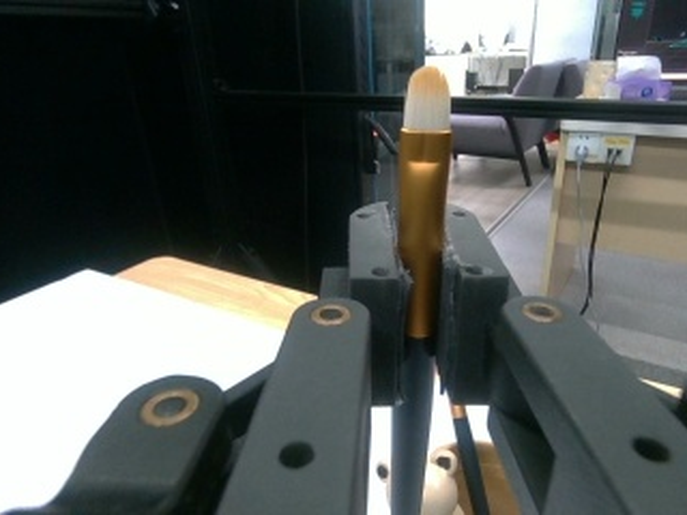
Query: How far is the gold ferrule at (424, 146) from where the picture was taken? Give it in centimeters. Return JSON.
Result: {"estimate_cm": 9.5}
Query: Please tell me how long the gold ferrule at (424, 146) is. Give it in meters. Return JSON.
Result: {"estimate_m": 0.043}
